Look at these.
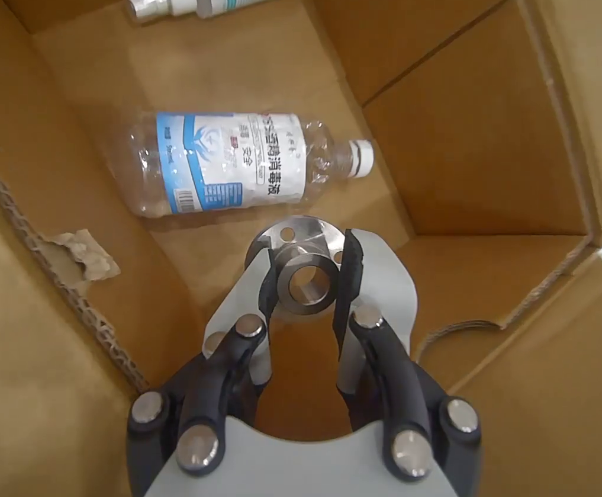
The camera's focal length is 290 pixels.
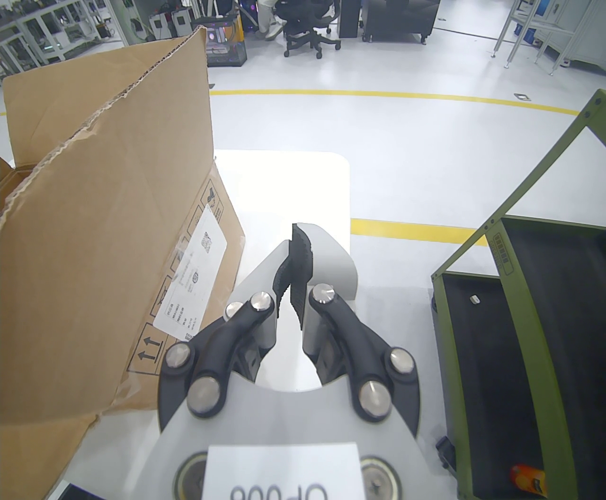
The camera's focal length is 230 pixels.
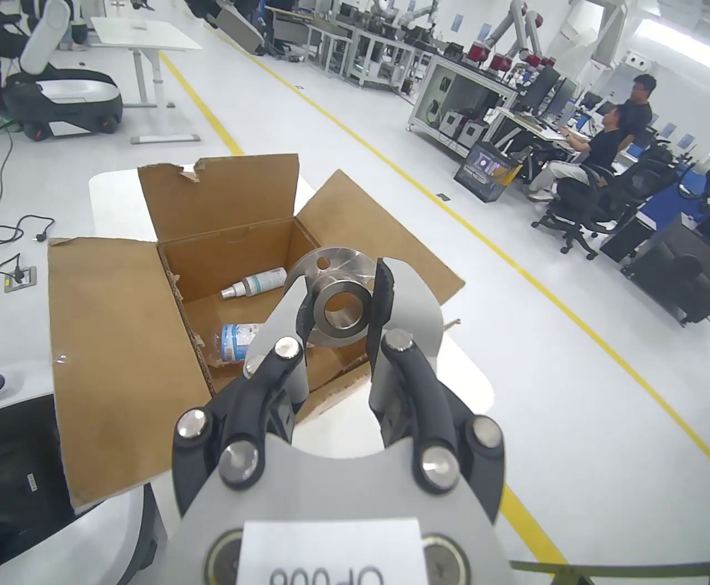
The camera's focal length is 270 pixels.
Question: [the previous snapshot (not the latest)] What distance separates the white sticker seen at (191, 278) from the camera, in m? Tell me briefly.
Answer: Roughly 0.224 meters.

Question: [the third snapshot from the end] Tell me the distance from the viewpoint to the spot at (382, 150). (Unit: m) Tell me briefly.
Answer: Approximately 0.282 meters.

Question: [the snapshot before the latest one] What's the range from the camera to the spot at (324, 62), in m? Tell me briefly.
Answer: About 2.300 meters.

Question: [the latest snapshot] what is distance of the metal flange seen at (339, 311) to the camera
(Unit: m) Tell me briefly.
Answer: Estimated at 0.132 meters.

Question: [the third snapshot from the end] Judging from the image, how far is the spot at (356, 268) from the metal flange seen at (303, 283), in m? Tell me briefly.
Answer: 0.046 meters or so.

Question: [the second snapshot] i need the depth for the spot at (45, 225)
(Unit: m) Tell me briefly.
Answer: Depth: 0.072 meters.

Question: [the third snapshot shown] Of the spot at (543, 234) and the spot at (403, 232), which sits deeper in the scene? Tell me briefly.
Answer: The more distant is the spot at (543, 234).

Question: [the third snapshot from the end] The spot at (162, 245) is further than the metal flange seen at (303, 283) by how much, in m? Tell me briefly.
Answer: My estimate is 0.092 meters.

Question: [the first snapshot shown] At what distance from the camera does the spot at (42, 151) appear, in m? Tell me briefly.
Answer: 0.113 meters from the camera.

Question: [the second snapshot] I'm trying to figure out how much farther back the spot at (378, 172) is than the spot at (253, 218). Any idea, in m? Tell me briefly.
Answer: Roughly 0.943 meters.

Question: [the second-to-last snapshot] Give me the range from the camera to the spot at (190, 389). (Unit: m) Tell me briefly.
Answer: Roughly 0.060 meters from the viewpoint.

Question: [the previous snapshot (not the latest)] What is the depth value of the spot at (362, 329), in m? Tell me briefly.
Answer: Around 0.077 meters.

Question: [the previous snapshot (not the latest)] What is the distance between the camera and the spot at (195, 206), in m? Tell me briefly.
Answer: The camera is 0.213 meters from the spot at (195, 206).

